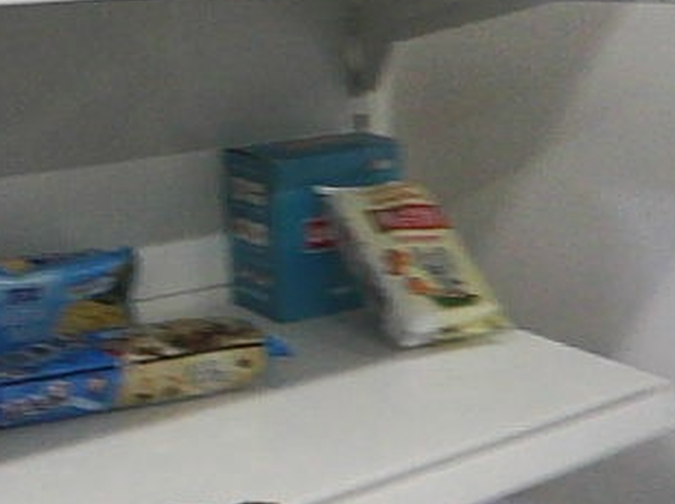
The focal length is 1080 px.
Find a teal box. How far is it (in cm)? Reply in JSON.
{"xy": [291, 276], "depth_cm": 92.8}
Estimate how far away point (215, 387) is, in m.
0.777
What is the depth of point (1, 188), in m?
0.875
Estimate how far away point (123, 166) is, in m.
0.922
